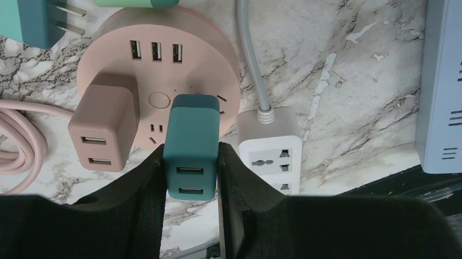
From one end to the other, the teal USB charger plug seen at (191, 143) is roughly 0.055 metres.
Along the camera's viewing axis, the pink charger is 0.132 metres out.
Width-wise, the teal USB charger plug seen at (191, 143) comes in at 0.025 metres.
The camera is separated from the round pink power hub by 0.151 metres.
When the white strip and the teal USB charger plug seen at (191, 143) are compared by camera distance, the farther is the white strip.
